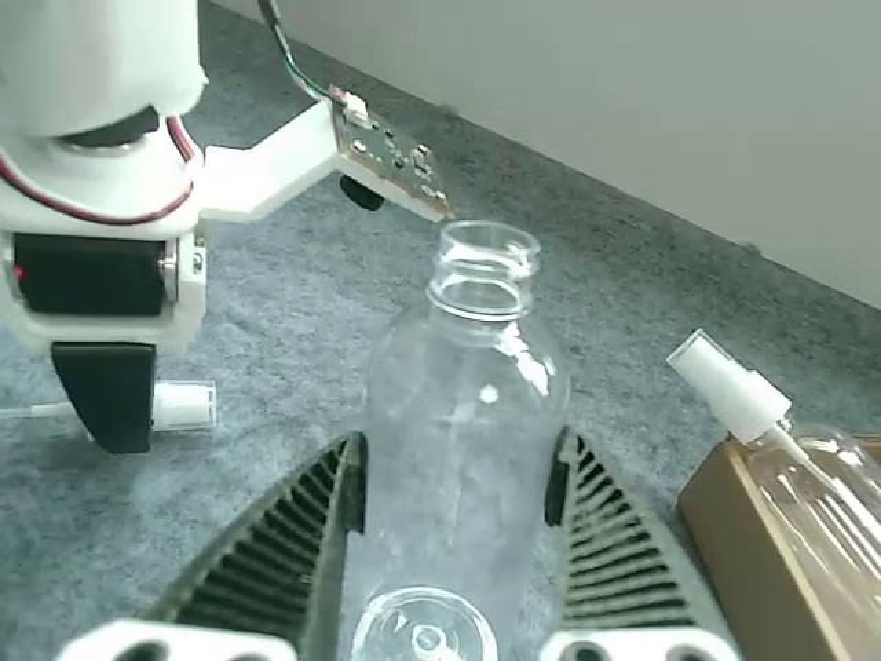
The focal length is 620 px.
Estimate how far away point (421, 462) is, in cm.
11.8
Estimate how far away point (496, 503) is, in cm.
12.1
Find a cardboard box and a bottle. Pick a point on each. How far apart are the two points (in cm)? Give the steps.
Cardboard box: at (778, 620), depth ≈ 19.8 cm
Bottle: at (465, 398), depth ≈ 11.4 cm
Difference in the image plane ≈ 12.8 cm
Depth difference = 19.8 - 11.4 = 8.4 cm
Total distance = sqrt(difference in the image plane^2 + depth difference^2) = sqrt(12.8^2 + 8.4^2) = 15.3 cm
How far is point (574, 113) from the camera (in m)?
0.45
